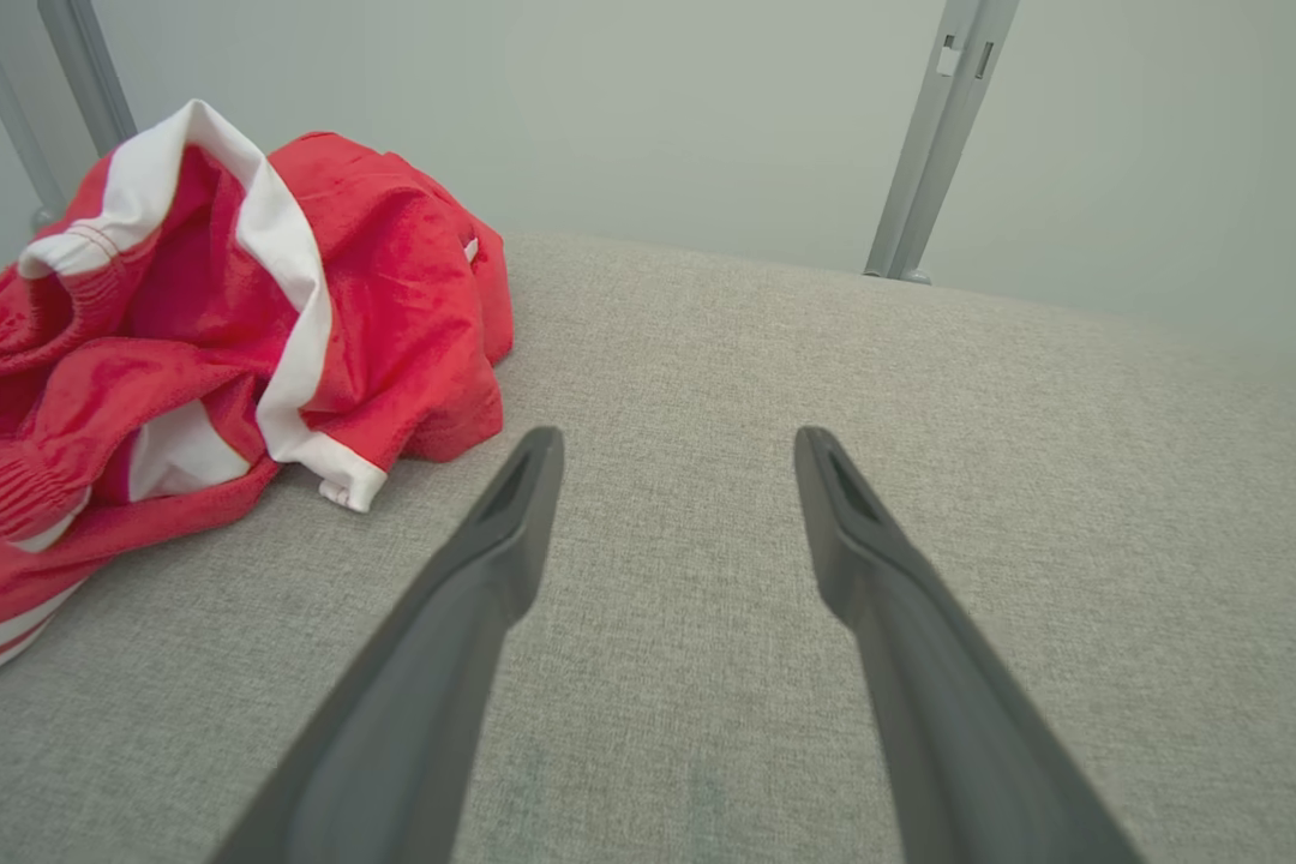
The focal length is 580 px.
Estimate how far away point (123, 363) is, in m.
0.17
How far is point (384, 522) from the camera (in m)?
0.22
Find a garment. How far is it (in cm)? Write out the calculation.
Location: (195, 324)
Endpoints: (77, 194), (221, 525)
Span in pixels = √((221 - 77)² + (525 - 194)²) = 361 px
Physical span ≈ 12.0 cm
Distance = focal length × physical span / span in pixels = 580 × 12.0 / 361 = 19.3 cm
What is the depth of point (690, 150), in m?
0.68
